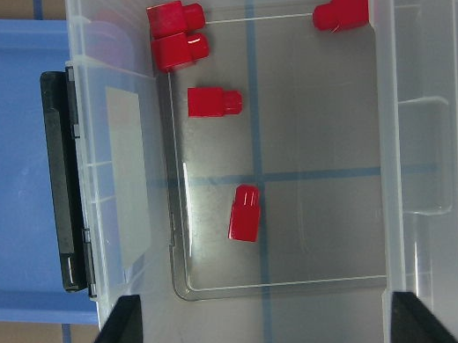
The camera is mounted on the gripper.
- approx. length of the red blocks @ [244, 212] (centimeters): 6
- gripper opening for the red blocks @ [244, 212] (centimeters): 3
- lens-to-red blocks @ [244, 212] distance (centimeters): 44
